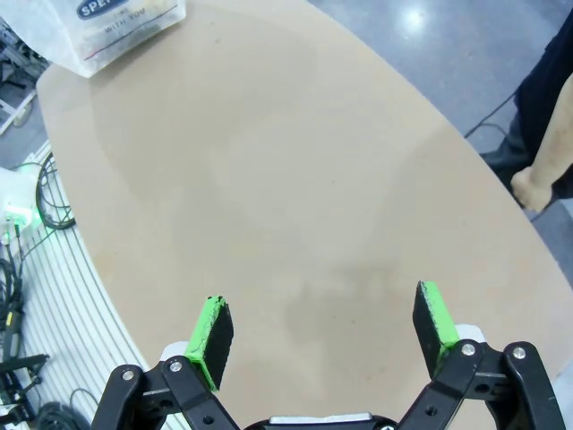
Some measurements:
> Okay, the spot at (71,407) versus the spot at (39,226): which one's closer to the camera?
the spot at (71,407)
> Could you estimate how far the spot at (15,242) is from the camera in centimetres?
approx. 58.9 cm
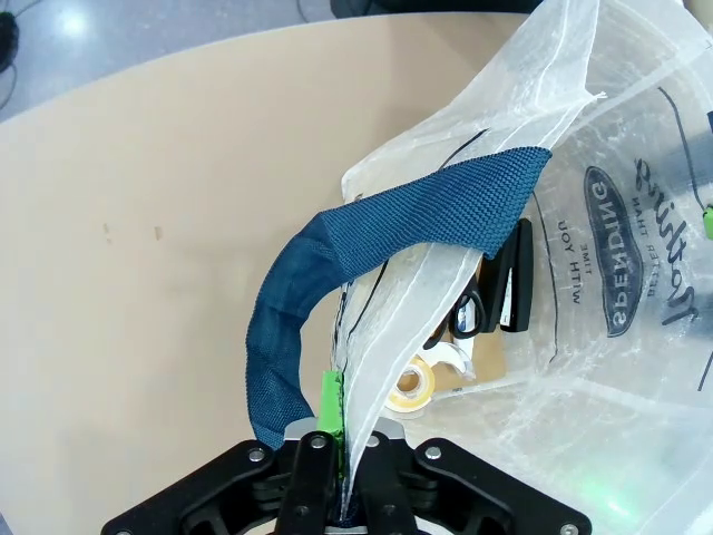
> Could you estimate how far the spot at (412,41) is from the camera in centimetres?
approx. 40.1 cm
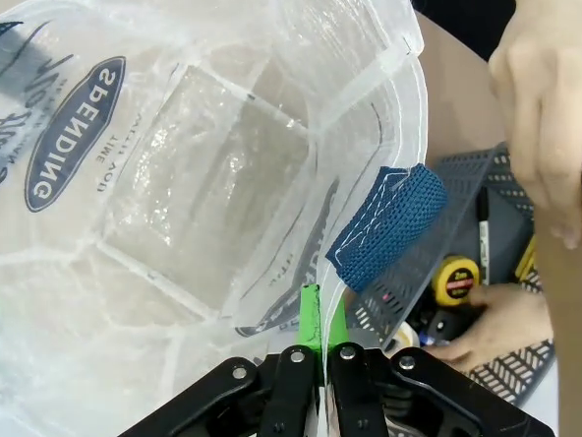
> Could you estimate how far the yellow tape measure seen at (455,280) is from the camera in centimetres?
approx. 33.7 cm
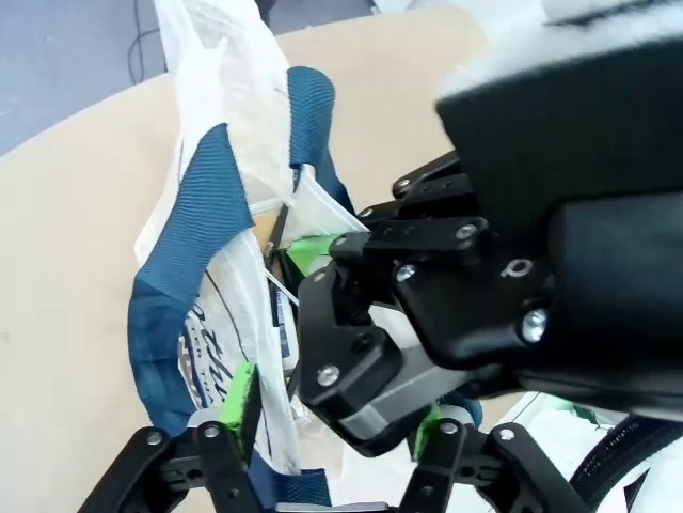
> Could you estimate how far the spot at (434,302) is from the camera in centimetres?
approx. 8.8 cm
